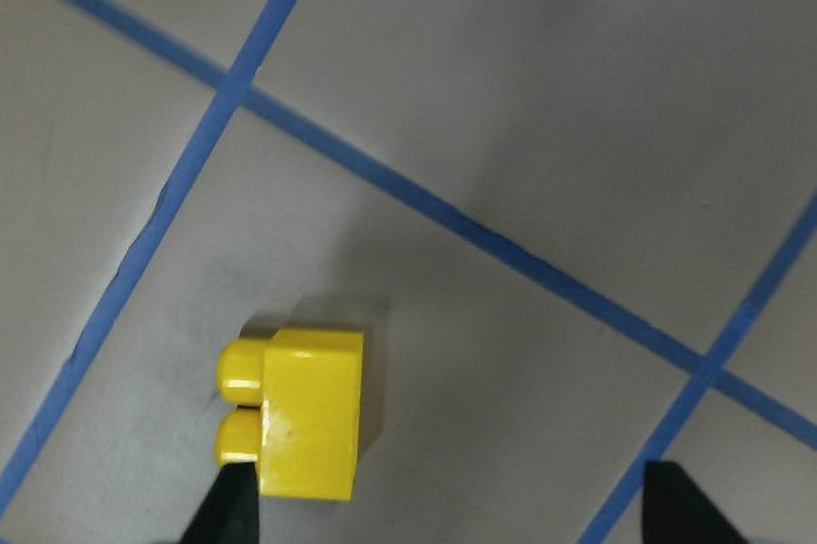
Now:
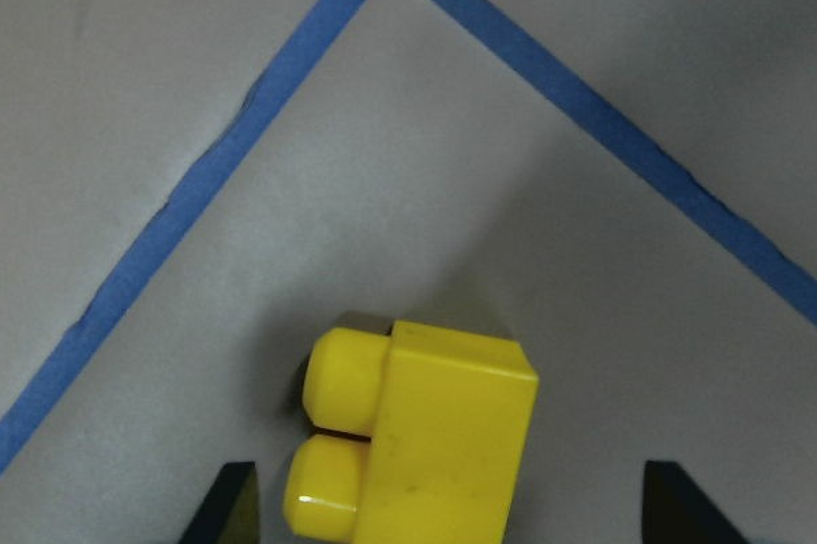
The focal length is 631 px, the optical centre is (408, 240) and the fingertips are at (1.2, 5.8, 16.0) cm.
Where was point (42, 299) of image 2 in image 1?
[45, 344]
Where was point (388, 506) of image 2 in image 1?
[276, 447]
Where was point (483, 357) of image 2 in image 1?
[326, 345]
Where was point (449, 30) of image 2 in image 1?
[284, 138]
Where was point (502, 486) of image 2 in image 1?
[347, 423]
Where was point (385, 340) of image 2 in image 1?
[264, 343]
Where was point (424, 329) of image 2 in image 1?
[293, 332]
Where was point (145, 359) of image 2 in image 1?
[119, 372]
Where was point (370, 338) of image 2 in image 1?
[254, 344]
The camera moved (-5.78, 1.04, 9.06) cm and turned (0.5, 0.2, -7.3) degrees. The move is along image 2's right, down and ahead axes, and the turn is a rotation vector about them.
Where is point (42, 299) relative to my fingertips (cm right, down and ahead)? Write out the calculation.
Match in image 1: (45, 344)
Lens distortion: small, but the parallax is too slight for a reliable depth
Estimated depth ≈ 17.8 cm
Right of the camera = (x - centre x) × depth / focal length = (42 - 408) × 17.8 / 631 = -10.3 cm
Down from the camera = (y - centre y) × depth / focal length = (299 - 240) × 17.8 / 631 = 1.7 cm
From the fingertips = (right, down, depth) - fingertips = (-10.3, 1.7, 17.8) - (1.2, 5.8, 16.0) = (-11.5, -4.1, 1.8) cm
If I closed now, would that point be between the fingertips? no
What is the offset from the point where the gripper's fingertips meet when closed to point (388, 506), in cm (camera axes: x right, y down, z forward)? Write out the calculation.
Match in image 1: (276, 447)
Lens distortion: small
With the camera's turn undone = (276, 447) rotated by (-0.5, -0.2, 7.3) degrees = (248, 435)
Shift in x = 248 - 388 = -140 px
Pixels from centre = 248 - 408 = -160 px
Depth = (focal length × move right - pixels from centre × move ahead) / shift = (631 × (-5.78) - (-160) × 9.06) / (-140) = (-3647.18 - (-1449.6)) / (-140) = -2197.58 / (-140) = 15.7 cm
Right of the camera = (x - centre x) × depth / focal length = (388 - 408) × 15.7 / 631 = -0.5 cm
Down from the camera = (y - centre y) × depth / focal length = (506 - 240) × 15.7 / 631 = 6.6 cm
From the fingertips = (right, down, depth) - fingertips = (-0.5, 6.6, 15.7) - (1.2, 5.8, 16.0) = (-1.7, 0.8, -0.3) cm
If I closed now, would that point be between the fingertips? yes
